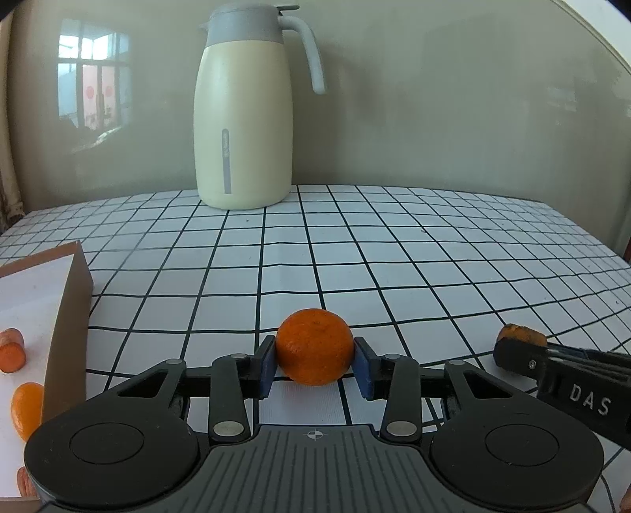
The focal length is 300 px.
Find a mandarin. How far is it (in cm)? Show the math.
Location: (314, 341)
Opposite edges: (275, 347), (353, 347)
Size in pixels = 353 - 275 = 78 px
True size ≈ 3.6 cm
Distance = focal length * true size / size in pixels = 300 * 3.6 / 78 = 13.8 cm
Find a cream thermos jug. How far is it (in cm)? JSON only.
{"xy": [241, 113], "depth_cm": 29.6}
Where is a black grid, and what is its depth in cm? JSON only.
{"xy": [426, 273], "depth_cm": 25.8}
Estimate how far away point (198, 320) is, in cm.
19.4
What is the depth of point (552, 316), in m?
0.206
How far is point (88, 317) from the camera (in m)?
0.180
